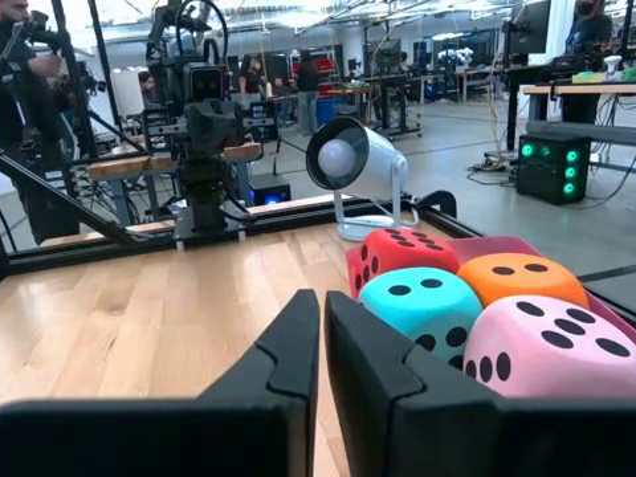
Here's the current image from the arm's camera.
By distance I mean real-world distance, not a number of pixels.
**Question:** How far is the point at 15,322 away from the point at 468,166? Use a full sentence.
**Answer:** The actual distance between the point at 15,322 and the point at 468,166 is close to 459.8 centimeters.

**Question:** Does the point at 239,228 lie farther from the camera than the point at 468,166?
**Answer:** no

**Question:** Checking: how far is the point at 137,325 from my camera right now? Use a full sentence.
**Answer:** The distance from the camera to the point at 137,325 comes out to 49.1 centimeters.

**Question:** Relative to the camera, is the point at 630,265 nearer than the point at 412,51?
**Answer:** yes

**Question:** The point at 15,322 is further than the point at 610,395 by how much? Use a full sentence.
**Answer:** From the viewpoint, the point at 15,322 is farther than the point at 610,395 by approximately 27.9 centimeters.

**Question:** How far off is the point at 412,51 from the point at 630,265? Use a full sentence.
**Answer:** The real-world distance between the point at 630,265 and the point at 412,51 is approximately 396.4 centimeters.

